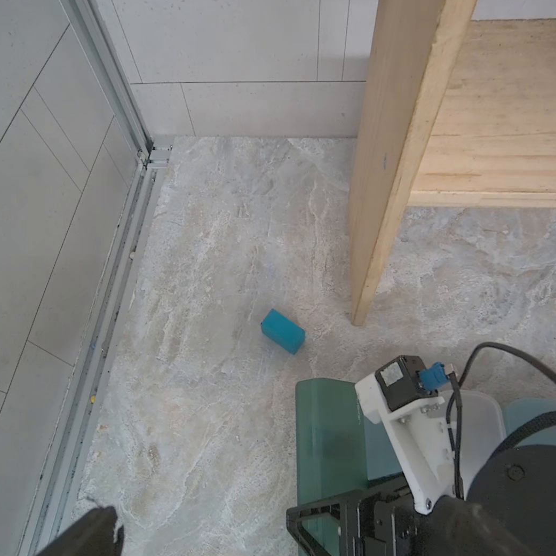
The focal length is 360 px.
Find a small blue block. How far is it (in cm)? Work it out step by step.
Position in the image: (281, 328)
Edge pixels: (264, 318), (301, 344)
Size in the image = sqrt((301 - 264)^2 + (344 - 318)^2) = 45 px
Real size ≈ 5.3 cm
Distance = focal length * real size / size in the image = 360 * 5.3 / 45 = 42.4 cm
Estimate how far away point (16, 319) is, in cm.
38.7
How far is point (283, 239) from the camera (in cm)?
50.0
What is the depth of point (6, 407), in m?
0.38
